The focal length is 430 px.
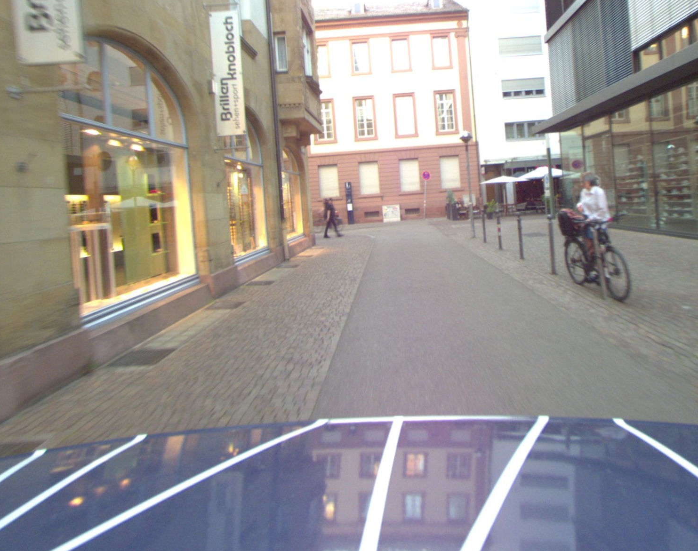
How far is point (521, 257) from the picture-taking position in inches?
403

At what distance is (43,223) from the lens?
4.08 metres

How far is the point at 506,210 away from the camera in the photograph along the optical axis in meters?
24.8

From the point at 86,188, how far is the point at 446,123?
25256mm

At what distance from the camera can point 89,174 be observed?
210 inches

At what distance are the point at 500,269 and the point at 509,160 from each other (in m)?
20.4

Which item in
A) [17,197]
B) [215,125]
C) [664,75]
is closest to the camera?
[17,197]

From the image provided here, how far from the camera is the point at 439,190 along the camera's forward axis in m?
27.6

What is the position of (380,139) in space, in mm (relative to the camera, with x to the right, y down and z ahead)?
(2175, -9009, 27455)

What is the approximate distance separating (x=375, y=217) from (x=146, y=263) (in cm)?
2228

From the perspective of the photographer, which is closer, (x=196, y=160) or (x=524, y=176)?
(x=196, y=160)

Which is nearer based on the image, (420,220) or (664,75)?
(664,75)

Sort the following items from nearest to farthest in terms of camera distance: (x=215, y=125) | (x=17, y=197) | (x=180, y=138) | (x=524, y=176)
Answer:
(x=17, y=197) < (x=180, y=138) < (x=215, y=125) < (x=524, y=176)

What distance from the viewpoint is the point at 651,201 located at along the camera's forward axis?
10.8m

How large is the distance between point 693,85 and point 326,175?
72.6 feet

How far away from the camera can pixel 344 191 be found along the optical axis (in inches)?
1117

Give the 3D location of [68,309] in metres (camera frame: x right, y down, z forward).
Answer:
(-2.54, 0.27, 4.40)

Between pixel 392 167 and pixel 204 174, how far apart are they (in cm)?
2205

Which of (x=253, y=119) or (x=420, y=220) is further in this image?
(x=420, y=220)

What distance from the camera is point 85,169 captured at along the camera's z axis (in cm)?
535

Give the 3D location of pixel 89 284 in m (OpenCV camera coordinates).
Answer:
(-2.85, 0.06, 5.26)

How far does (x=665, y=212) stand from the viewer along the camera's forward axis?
33.2 ft

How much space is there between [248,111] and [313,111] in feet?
12.7
